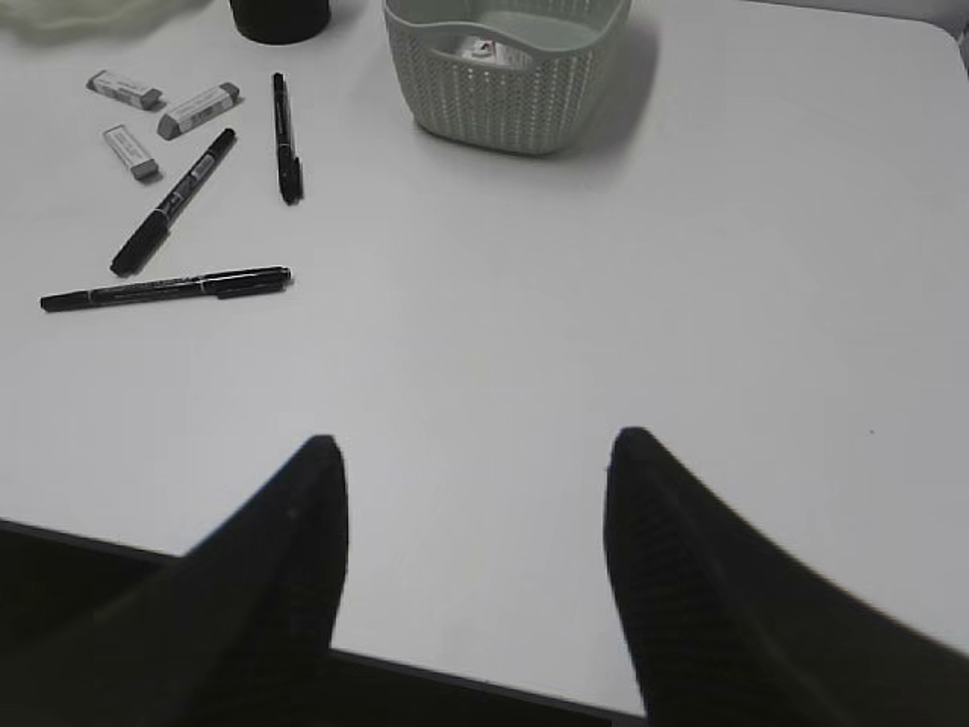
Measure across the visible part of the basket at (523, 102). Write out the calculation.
True span: about 13.6 cm
Edges: (398, 77), (606, 77)
Span in pixels = 606 - 398 = 208 px
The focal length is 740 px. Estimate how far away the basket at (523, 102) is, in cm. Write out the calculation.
Distance from the camera = focal length * true span / span in pixels = 740 * 13.6 / 208 = 48.4 cm
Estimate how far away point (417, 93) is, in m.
0.496
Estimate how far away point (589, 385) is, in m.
0.397
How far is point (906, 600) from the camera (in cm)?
33.0
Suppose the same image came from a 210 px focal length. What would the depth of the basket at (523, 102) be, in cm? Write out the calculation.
Distance from the camera = focal length * true span / span in pixels = 210 * 13.6 / 208 = 13.7 cm
